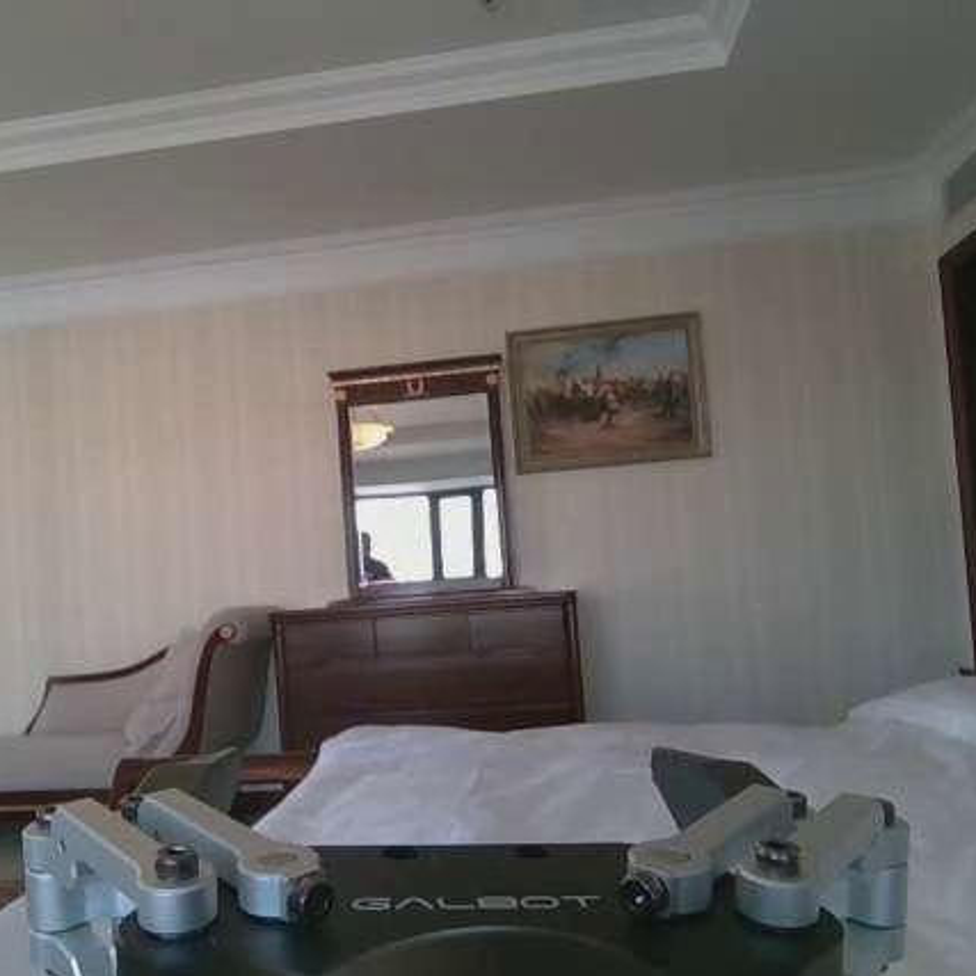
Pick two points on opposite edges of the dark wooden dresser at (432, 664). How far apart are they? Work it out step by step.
Physical size ≈ 112.2 cm
Edge pixels: (278, 680), (576, 651)
Size in the image = √((576 - 278)² + (680 - 651)²) = 299 px
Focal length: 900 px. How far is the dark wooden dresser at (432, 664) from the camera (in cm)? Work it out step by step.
Depth = focal length × physical size / size in the image = 900 × 112.2 / 299 = 337.7 cm
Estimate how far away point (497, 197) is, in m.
3.61
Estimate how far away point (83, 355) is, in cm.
407.3
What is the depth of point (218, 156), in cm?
311.6
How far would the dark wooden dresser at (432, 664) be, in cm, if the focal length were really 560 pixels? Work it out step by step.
Depth = focal length × physical size / size in the image = 560 × 112.2 / 299 = 210.1 cm
